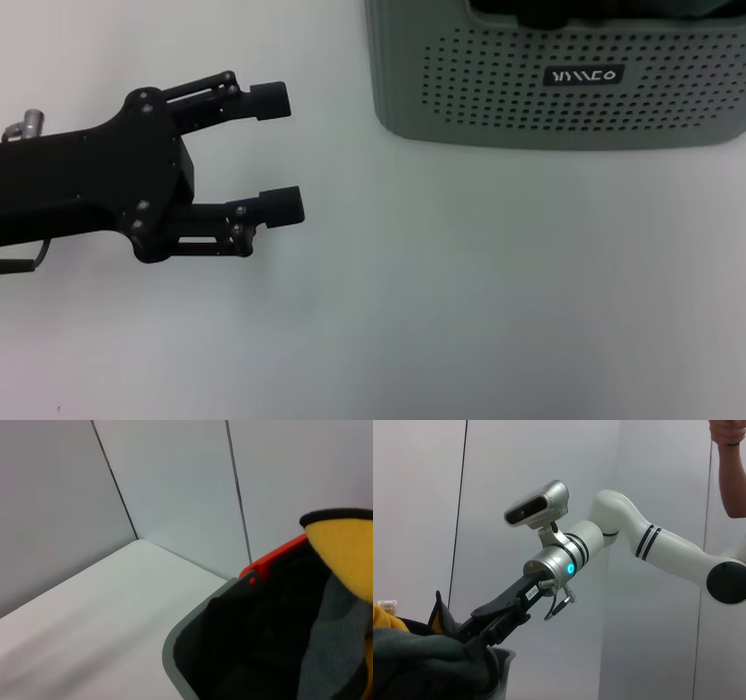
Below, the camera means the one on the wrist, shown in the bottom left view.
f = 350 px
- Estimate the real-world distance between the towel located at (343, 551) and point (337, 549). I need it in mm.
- 5 millimetres
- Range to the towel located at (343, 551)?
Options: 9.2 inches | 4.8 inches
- 9.2 inches
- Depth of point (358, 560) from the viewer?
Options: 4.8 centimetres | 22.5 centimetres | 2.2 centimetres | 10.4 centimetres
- 22.5 centimetres
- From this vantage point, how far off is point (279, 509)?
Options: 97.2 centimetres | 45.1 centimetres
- 45.1 centimetres
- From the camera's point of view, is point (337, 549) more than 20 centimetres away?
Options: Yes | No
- Yes
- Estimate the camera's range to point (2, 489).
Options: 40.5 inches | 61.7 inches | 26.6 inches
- 26.6 inches
